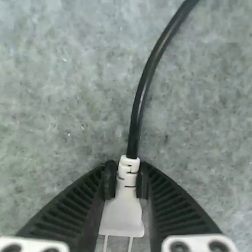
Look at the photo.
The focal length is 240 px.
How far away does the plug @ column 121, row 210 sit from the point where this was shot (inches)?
4.6

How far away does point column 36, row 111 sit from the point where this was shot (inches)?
4.0

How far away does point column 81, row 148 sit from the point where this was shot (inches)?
4.4

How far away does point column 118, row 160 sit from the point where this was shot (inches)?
4.6

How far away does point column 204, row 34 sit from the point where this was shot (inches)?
4.1

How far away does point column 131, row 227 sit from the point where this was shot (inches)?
4.7

